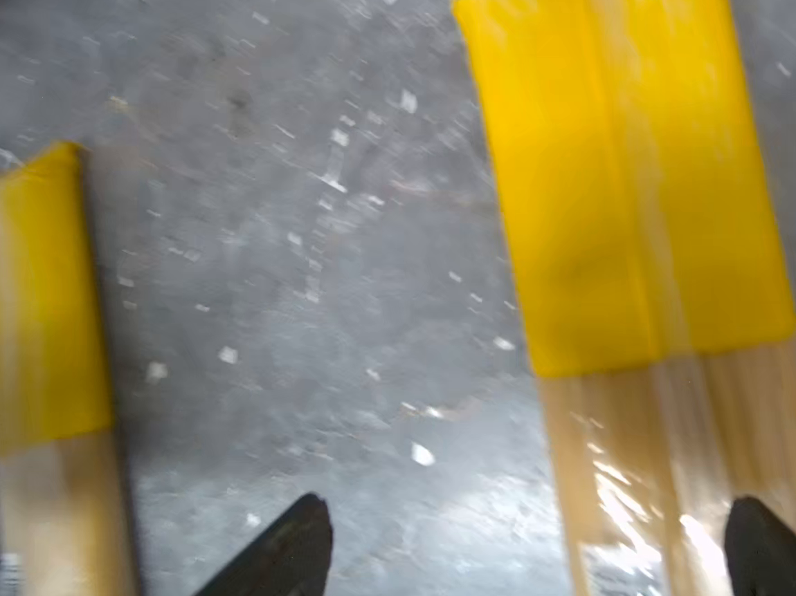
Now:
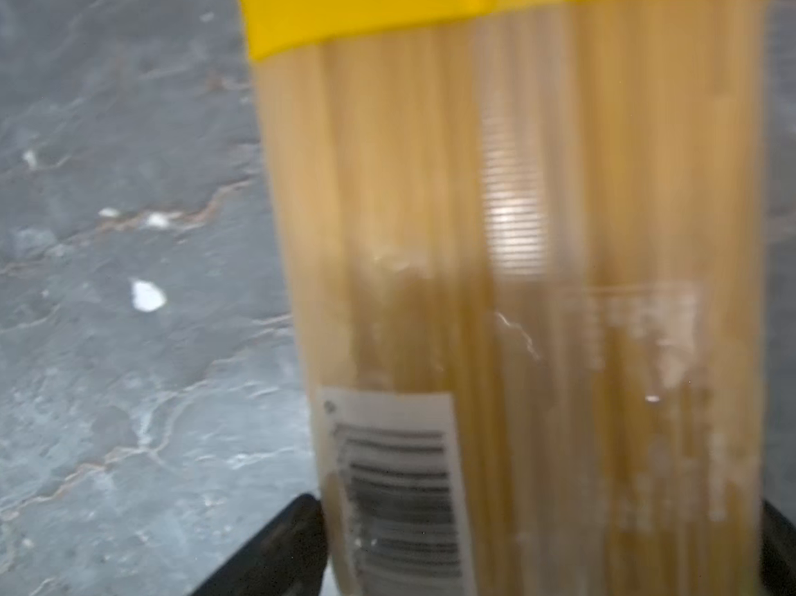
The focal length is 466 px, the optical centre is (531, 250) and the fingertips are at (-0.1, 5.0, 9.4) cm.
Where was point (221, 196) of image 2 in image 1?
[470, 402]
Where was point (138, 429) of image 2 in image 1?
[405, 538]
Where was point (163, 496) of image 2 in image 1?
[412, 584]
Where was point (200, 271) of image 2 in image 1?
[453, 444]
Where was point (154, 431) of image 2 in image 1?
[414, 540]
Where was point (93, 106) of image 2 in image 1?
[409, 350]
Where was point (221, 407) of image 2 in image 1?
[457, 529]
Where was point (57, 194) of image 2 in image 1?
[384, 394]
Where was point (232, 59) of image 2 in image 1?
[484, 332]
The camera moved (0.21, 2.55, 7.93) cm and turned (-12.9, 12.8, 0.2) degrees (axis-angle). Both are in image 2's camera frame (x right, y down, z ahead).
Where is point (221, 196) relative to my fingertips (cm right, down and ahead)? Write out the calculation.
Match in image 1: (470, 402)
Lens distortion: small
Without the rotation = (470, 402) rotated by (12.9, -12.8, -0.2) degrees = (365, 297)
Shift in x = 365 - 221 = 144 px
Pixels from centre = 365 - 531 = -166 px
Depth = (focal length * move right - pixels from centre * move ahead) / shift = (466 * 0.21 - (-166) * 7.93) / 144 = (97.86 - (-1316.38)) / 144 = 1414.24 / 144 = 9.8 cm
Right of the camera = (x - centre x) * depth / focal length = (221 - 531) * 9.8 / 466 = -6.5 cm
Down from the camera = (y - centre y) * depth / focal length = (196 - 250) * 9.8 / 466 = -1.1 cm
Offset = (right, down, depth) - fingertips = (-6.5, -1.1, 9.8) - (-0.1, 5.0, 9.4) = (-6.4, -6.1, 0.4) cm
Between the fingers? no
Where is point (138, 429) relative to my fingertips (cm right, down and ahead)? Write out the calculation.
Match in image 1: (405, 538)
Lens distortion: small
Without the rotation = (405, 538) rotated by (12.9, -12.8, -0.2) degrees = (306, 426)
Shift in x = 306 - 138 = 168 px
Pixels from centre = 306 - 531 = -225 px
Depth = (focal length * move right - pixels from centre * move ahead) / shift = (466 * 0.21 - (-225) * 7.93) / 168 = (97.86 - (-1784.25)) / 168 = 1882.11 / 168 = 11.2 cm
Right of the camera: about -9.4 cm
Down from the camera: about 4.0 cm
Offset = (right, down, depth) - fingertips = (-9.4, 4.0, 11.2) - (-0.1, 5.0, 9.4) = (-9.3, -1.0, 1.8) cm
Between the fingers? no
